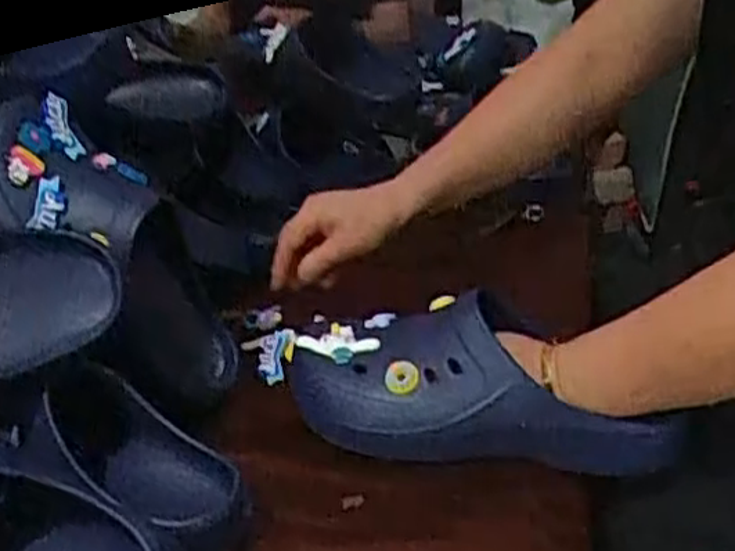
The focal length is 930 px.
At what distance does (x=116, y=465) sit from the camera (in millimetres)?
615

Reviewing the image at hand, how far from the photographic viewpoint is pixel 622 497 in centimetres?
65.6

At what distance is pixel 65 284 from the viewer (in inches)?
25.65

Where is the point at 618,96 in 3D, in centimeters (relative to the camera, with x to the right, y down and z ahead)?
(30.8, -22.1, 115.0)

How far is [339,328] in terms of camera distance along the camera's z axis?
72.5 centimetres

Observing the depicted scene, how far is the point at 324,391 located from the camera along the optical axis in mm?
707

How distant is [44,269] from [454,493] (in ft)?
1.070

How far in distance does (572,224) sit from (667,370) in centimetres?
49.1

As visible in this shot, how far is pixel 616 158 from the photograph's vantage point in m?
1.361

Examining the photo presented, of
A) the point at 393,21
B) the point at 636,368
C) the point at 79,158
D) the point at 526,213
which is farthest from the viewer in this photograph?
the point at 393,21

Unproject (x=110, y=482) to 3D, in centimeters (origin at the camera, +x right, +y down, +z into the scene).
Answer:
(-17.0, 13.7, 61.1)

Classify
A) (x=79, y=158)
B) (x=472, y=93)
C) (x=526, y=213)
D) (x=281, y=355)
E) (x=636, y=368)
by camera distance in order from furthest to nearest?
(x=472, y=93) > (x=526, y=213) > (x=281, y=355) > (x=79, y=158) > (x=636, y=368)

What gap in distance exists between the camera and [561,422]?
25.48 inches

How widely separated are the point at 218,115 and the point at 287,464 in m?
0.445

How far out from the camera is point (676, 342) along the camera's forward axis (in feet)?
1.958

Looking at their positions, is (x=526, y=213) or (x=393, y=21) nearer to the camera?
(x=526, y=213)

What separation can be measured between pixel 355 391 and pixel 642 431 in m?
0.205

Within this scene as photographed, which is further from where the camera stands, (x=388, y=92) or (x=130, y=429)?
(x=388, y=92)

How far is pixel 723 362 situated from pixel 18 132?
0.524 meters

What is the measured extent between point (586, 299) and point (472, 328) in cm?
41.0

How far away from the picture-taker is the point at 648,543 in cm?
65.7

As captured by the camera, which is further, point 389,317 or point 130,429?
point 389,317

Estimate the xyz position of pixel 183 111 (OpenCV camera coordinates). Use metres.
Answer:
(-0.191, -0.170, 0.958)
